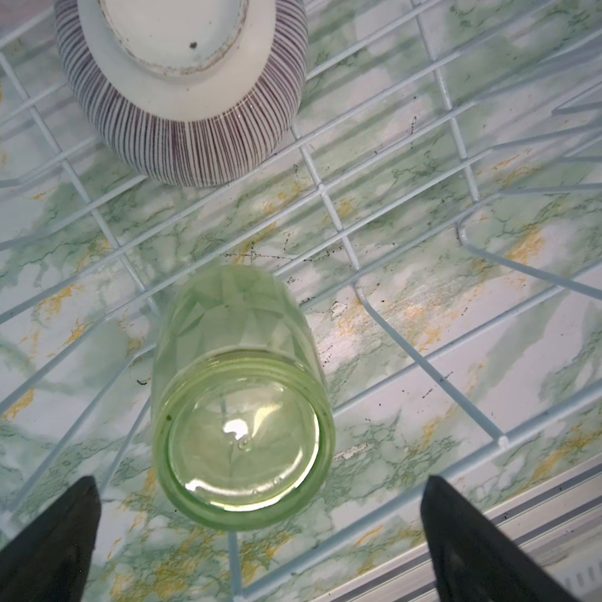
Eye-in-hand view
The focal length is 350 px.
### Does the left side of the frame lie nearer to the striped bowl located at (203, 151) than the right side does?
Yes

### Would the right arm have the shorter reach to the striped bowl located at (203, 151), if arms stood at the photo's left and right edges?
No

